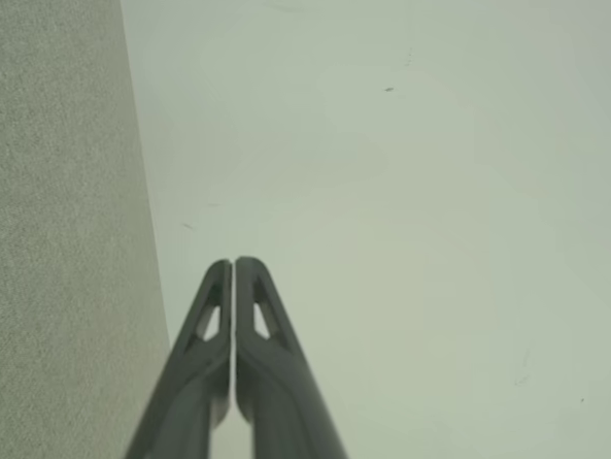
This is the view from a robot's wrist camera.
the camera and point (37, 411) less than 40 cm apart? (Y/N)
Y
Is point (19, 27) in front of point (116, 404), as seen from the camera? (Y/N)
Y
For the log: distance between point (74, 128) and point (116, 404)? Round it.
22 cm
